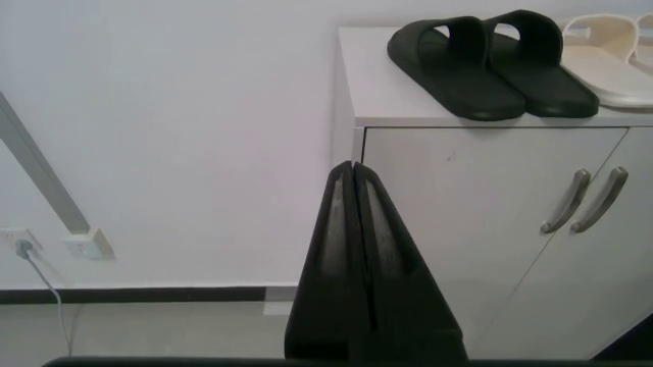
Determine whether pixel 524,42 is positioned at a distance of less than 190 millimetres from the camera. no
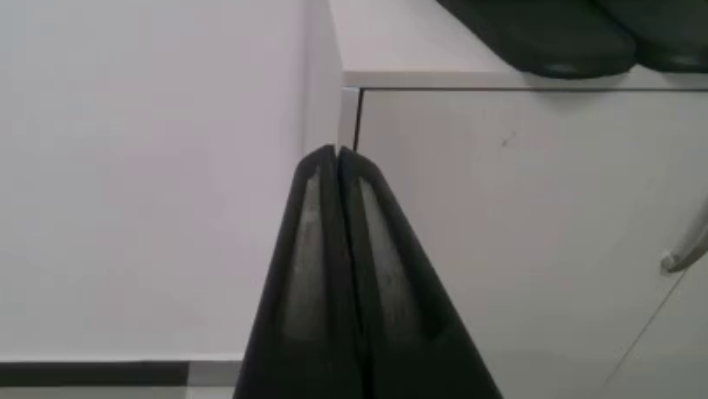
Determine whether pixel 560,42 is positioned at a distance of less than 160 millimetres from the camera. no
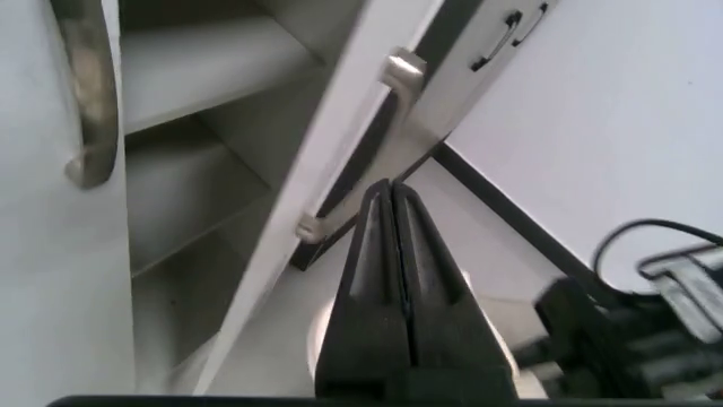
Determine whether pixel 480,153 is positioned at a distance of less than 800 millimetres from the camera. no
